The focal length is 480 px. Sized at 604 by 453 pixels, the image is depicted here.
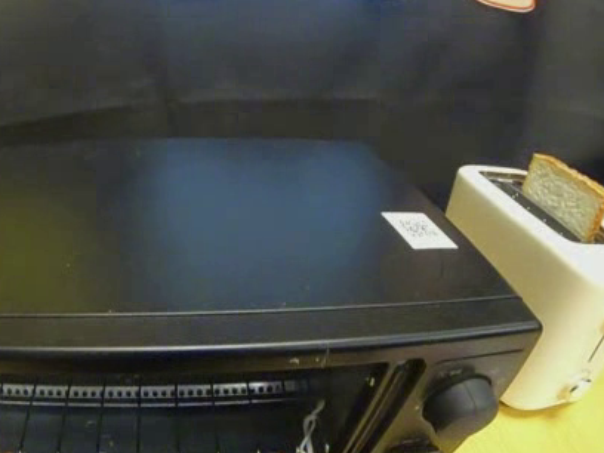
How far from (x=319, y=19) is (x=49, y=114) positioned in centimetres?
35.7

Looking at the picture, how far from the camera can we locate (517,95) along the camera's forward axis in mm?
712

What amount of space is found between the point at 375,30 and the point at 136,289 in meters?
0.557

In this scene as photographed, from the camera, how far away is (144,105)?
0.523 metres

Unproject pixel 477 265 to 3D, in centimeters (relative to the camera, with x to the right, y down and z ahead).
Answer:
(8.9, 1.9, 22.7)

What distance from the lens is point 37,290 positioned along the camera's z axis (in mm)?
158

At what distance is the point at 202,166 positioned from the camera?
287 millimetres

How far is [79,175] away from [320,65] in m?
0.414

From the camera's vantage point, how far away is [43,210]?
0.214m

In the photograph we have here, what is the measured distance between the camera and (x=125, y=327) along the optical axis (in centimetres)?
14.9

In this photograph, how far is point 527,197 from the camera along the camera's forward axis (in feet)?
1.362

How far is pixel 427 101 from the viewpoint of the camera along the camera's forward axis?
0.662 meters

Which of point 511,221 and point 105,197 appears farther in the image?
point 511,221

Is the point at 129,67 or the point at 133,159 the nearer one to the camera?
the point at 133,159

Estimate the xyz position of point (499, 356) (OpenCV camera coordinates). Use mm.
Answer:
(93, 61, 195)

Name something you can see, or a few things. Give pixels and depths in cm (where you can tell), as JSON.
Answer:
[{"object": "black toaster oven", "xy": [159, 252], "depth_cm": 19.5}, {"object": "wire rack", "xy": [116, 424]}, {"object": "white pop-up toaster", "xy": [557, 304], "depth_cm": 32.2}]

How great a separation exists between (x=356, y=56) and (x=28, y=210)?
0.503m

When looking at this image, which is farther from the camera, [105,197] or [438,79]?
[438,79]
